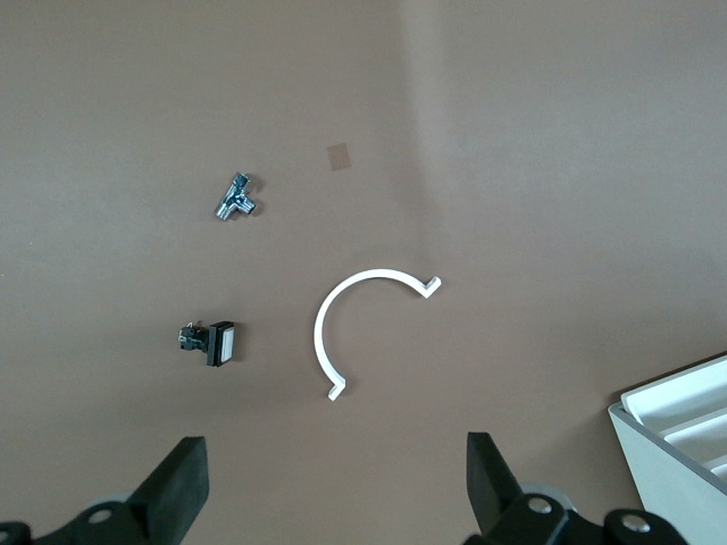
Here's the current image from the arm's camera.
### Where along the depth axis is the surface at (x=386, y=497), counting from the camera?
57.6cm.

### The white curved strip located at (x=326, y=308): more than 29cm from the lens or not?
Yes.

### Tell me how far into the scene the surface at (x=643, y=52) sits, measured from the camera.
52.1cm.

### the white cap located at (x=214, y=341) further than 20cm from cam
Yes.

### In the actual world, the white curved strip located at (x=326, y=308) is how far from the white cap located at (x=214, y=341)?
13.9cm.

